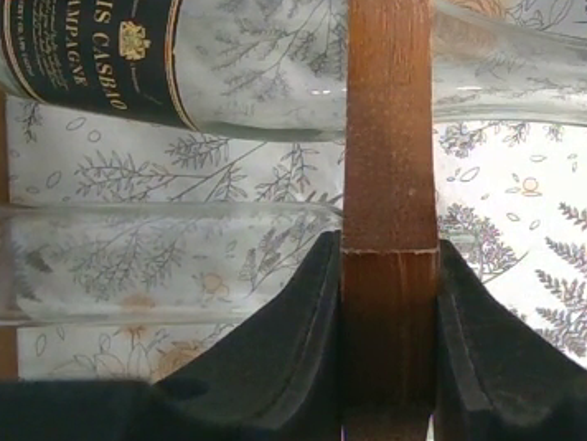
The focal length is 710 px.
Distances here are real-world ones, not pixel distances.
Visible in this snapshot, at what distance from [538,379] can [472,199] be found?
298mm

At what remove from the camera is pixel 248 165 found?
0.376 metres

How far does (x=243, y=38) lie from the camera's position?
217 mm

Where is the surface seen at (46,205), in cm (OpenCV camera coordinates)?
(-12.7, -0.9, 39.6)

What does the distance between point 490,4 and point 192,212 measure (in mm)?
188

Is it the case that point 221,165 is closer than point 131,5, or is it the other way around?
point 131,5

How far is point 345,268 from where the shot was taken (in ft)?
0.363

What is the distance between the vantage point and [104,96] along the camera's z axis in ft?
0.809

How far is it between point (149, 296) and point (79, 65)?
0.594ft

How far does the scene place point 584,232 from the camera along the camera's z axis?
357 millimetres

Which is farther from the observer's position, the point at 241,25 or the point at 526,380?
the point at 241,25

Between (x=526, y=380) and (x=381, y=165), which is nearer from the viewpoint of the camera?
(x=526, y=380)

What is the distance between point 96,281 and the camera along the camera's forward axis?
1.303ft

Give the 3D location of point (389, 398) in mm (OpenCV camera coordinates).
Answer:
(16, 29, 117)

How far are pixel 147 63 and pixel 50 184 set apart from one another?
0.612 ft

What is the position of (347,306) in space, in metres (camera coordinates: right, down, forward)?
(0.009, 0.013, 0.110)

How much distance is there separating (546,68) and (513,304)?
0.572ft

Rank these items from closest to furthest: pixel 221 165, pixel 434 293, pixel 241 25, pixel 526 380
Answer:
pixel 526 380 → pixel 434 293 → pixel 241 25 → pixel 221 165

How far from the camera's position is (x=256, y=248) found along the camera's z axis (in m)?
0.382

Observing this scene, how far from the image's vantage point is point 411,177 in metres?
0.114

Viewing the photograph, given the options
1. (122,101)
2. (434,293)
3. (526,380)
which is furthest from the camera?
(122,101)

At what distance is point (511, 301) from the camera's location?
1.216 feet

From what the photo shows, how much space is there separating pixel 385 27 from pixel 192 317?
30.0 cm
